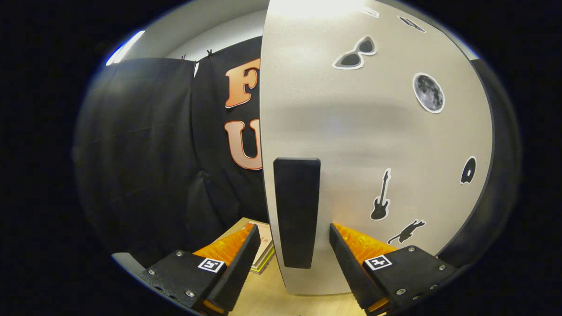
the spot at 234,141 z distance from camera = 77.9 centimeters
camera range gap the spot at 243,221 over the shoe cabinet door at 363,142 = 69.4 centimeters
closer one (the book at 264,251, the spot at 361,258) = the spot at 361,258
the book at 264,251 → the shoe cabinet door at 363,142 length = 55.0 centimeters
